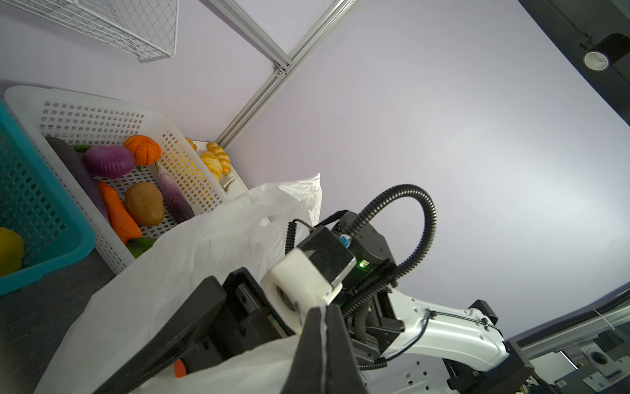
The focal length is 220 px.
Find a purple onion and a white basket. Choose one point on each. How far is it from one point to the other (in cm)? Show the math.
Purple onion: at (108, 160), depth ≈ 41.6 cm
White basket: at (79, 118), depth ≈ 41.4 cm
Difference across the image ≈ 9.0 cm
Depth difference = 41.6 - 41.4 = 0.2 cm
Straight-line distance = sqrt(difference across the image^2 + depth difference^2) = sqrt(9.0^2 + 0.2^2) = 9.0 cm
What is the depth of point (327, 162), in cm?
74.2
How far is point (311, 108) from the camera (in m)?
0.744
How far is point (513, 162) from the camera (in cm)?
59.3
